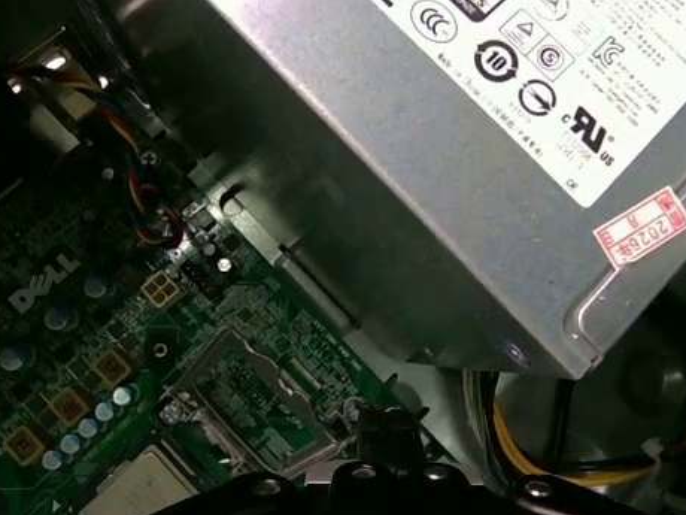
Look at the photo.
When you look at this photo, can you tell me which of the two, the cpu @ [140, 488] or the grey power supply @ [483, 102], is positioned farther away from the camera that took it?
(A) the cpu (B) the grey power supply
(A) the cpu

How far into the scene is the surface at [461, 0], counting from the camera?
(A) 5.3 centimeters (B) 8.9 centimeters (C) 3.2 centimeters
(B) 8.9 centimeters

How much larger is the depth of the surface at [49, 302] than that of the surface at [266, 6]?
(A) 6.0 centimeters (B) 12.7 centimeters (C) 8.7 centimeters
(B) 12.7 centimeters

